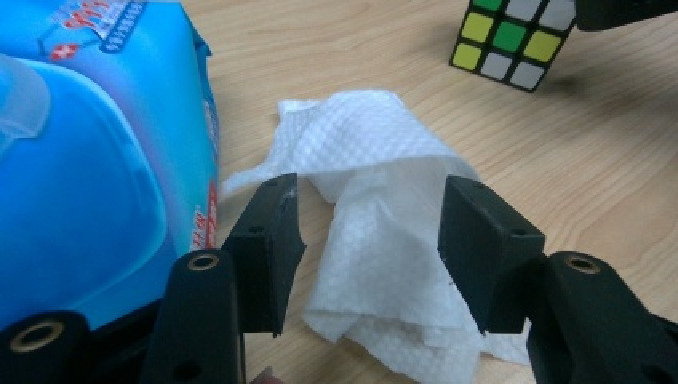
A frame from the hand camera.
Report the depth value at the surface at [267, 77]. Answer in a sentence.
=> From the viewpoint of this photo, the surface at [267, 77] is 205 mm away.
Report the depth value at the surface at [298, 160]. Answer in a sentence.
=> From the viewpoint of this photo, the surface at [298, 160] is 153 mm away.
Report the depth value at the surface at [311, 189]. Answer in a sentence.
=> From the viewpoint of this photo, the surface at [311, 189] is 159 mm away.
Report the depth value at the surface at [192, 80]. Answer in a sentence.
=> From the viewpoint of this photo, the surface at [192, 80] is 126 mm away.
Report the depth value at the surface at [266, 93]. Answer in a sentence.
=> From the viewpoint of this photo, the surface at [266, 93] is 196 mm away.
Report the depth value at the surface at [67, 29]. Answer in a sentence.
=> From the viewpoint of this photo, the surface at [67, 29] is 108 mm away.
